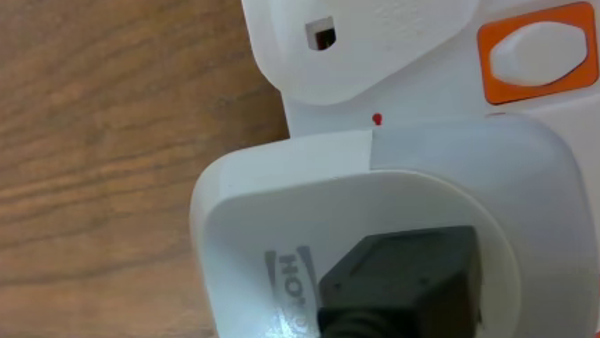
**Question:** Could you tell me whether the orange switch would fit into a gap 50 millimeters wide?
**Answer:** yes

